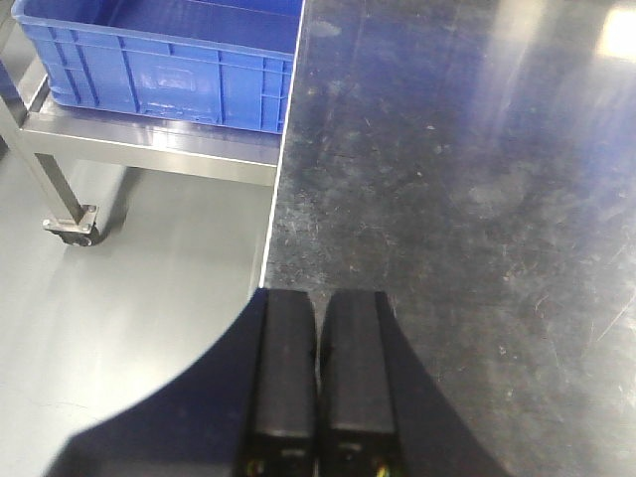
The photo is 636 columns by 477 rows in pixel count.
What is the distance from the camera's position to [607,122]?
13.58 inches

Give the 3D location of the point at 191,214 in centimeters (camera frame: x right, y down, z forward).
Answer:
(-29.6, -0.1, 126.1)

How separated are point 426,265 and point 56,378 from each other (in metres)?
0.985

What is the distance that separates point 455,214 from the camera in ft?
0.956

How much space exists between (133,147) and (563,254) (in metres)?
0.683

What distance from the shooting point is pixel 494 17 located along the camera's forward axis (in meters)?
0.401

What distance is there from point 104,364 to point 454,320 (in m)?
0.963

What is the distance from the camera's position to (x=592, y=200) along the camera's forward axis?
0.998 feet

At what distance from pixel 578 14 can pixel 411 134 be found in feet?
0.699

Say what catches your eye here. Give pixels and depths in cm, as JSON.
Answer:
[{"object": "low steel rack", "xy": [150, 149], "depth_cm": 79.9}]

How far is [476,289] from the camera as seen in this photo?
0.261 m

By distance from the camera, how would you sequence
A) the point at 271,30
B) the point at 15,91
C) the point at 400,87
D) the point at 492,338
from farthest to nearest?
the point at 271,30 → the point at 15,91 → the point at 400,87 → the point at 492,338

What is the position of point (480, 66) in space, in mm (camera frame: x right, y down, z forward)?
(128, -110, 367)

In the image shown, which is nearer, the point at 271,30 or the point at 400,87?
the point at 400,87

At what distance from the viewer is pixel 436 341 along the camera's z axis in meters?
0.244

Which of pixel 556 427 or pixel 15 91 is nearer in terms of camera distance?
pixel 556 427

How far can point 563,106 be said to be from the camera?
35.0 centimetres

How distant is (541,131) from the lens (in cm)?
33.6
